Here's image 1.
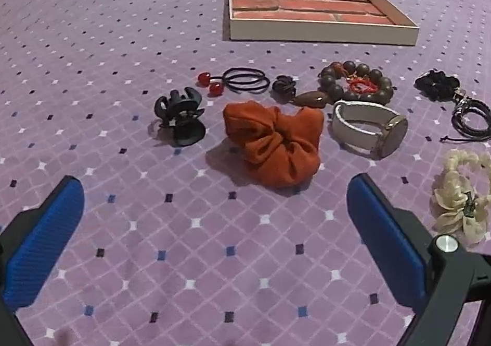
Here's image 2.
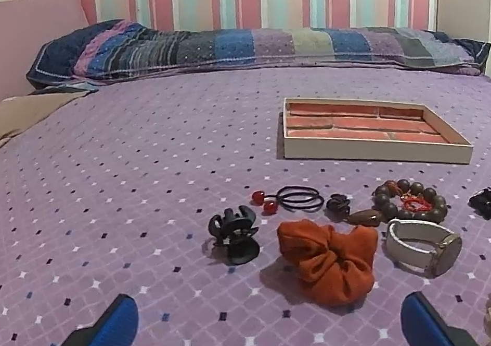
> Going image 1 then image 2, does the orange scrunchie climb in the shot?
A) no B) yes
A)
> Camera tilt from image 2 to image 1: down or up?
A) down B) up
A)
